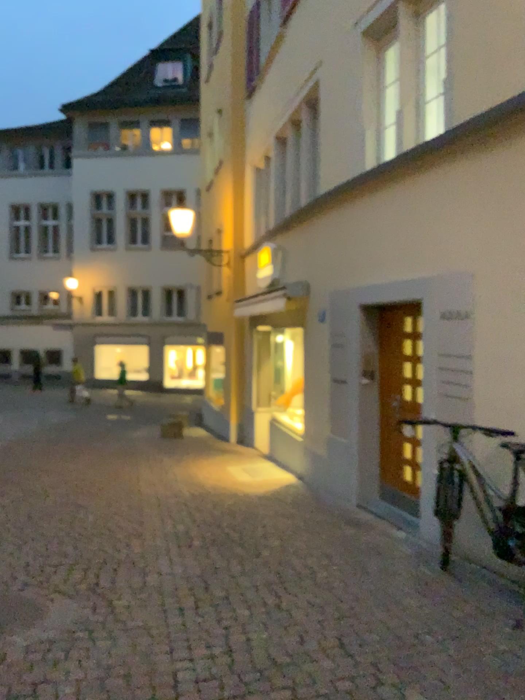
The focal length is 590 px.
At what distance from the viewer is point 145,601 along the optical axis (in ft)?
11.9

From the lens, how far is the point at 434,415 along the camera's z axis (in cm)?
477

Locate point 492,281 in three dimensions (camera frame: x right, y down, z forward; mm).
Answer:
(1629, -428, 4145)

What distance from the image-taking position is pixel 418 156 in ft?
16.3

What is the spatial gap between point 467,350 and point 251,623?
2.49 m

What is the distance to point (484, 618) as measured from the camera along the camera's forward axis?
3334 millimetres

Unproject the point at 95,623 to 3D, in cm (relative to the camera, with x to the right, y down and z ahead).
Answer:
(-92, 157, 328)

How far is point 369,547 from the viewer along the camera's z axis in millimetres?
4664

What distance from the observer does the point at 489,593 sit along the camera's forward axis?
12.0 feet

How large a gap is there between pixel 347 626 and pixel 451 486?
4.31 feet

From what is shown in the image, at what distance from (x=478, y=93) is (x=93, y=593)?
4336 millimetres

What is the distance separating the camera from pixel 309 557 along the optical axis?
442 cm

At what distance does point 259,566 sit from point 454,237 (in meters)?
2.87

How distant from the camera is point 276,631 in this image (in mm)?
3213

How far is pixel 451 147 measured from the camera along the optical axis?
4.59 m

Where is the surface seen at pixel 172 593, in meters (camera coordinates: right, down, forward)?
(-0.57, 1.61, 3.76)
